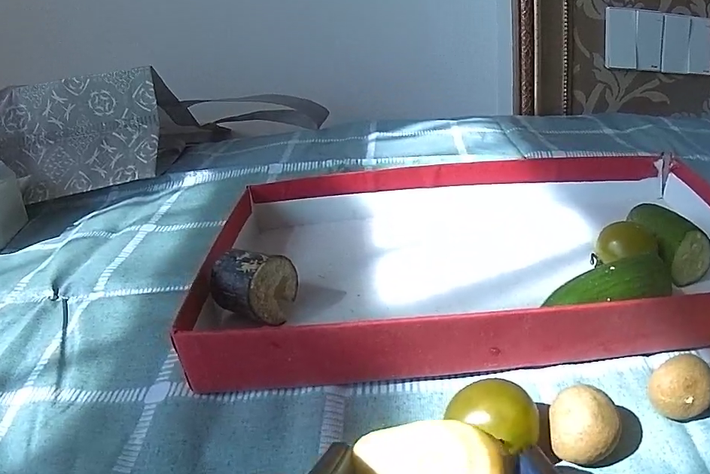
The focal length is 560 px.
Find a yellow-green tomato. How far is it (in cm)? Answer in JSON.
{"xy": [493, 411], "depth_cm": 19.0}
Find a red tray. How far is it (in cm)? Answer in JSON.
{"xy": [425, 354], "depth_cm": 23.6}
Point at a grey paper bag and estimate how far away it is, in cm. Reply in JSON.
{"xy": [56, 132], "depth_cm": 46.9}
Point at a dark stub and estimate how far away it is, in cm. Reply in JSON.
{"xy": [256, 286], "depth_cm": 26.3}
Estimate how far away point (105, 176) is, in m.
0.484
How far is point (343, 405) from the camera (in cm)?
23.5
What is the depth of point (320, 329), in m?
0.223
